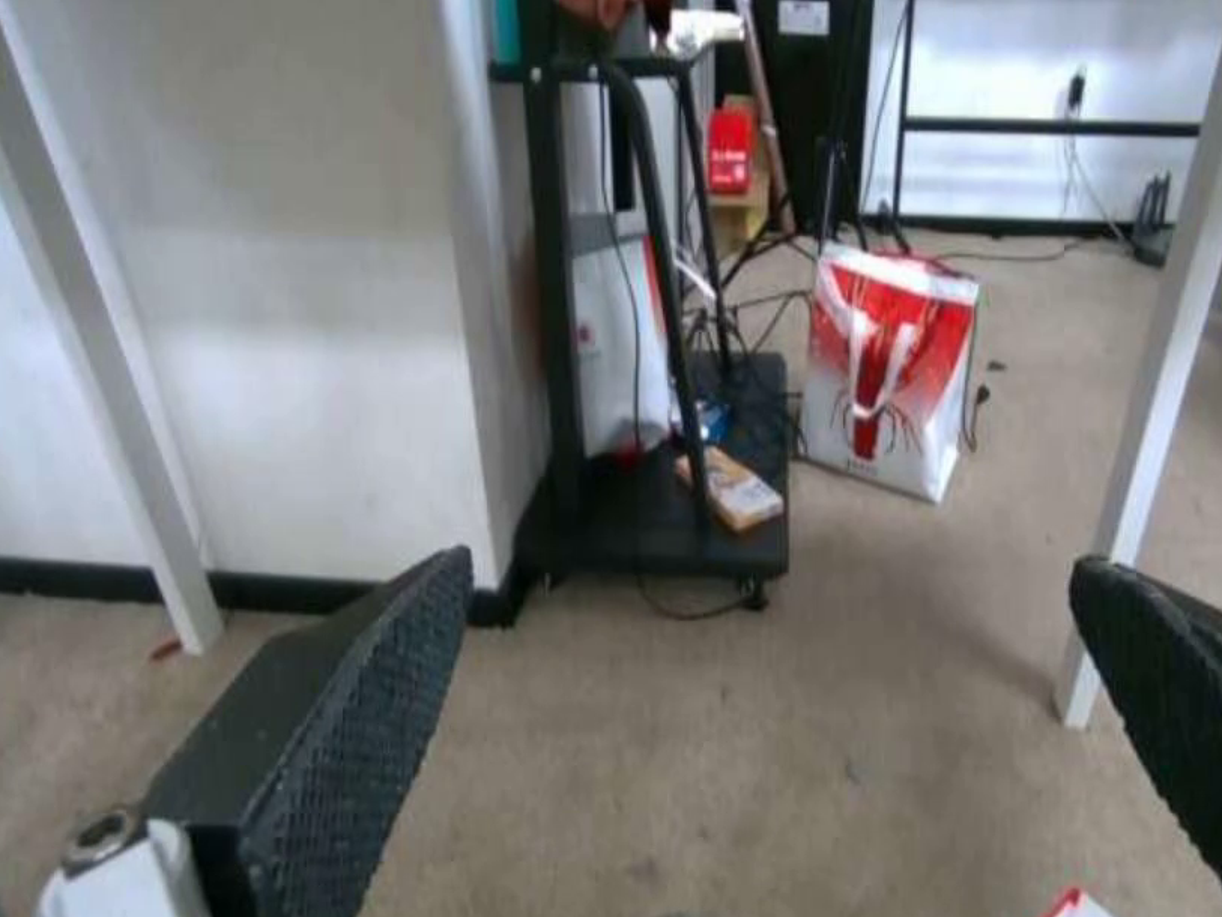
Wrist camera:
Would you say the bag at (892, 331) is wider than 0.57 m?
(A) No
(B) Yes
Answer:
A
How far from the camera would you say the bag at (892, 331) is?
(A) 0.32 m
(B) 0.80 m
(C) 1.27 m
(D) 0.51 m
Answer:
C
